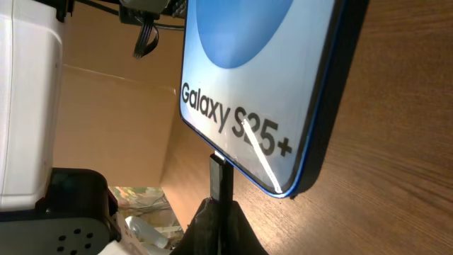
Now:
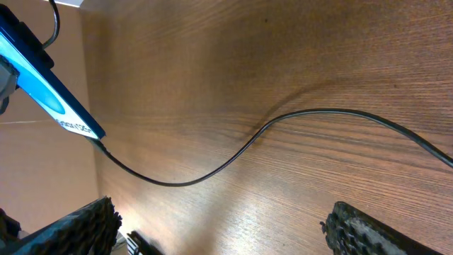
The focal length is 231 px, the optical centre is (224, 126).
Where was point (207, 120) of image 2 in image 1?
[374, 157]
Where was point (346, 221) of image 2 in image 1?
on the gripper
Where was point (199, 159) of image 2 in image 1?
[336, 200]
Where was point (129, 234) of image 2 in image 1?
[189, 226]
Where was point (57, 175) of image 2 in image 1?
[135, 138]
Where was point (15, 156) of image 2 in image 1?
[107, 109]
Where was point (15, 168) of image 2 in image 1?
[104, 120]
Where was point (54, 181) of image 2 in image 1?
[131, 143]
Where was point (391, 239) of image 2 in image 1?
on the gripper
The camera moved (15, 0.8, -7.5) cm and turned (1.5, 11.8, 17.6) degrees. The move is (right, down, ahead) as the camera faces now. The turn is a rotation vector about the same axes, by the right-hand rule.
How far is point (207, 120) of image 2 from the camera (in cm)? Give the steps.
Match in image 1: (374, 157)
Lens distortion: small
Without the rotation = (374, 157) rotated by (-1.5, -11.8, -17.6) degrees = (317, 124)
Parallax in x = 317 - 207 = 110 px
Pixels from centre = 317 - 224 = 93 px
Depth = (focal length * move right - pixels from centre * move ahead) / parallax = (231 * 15 - 93 * (-7.5)) / 110 = (3465 - (-697.5)) / 110 = 4162.5 / 110 = 37.8 cm
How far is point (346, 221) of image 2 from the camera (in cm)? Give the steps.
Match in image 1: it moves with the camera, so can't triangulate
Estimated depth: about 8.3 cm
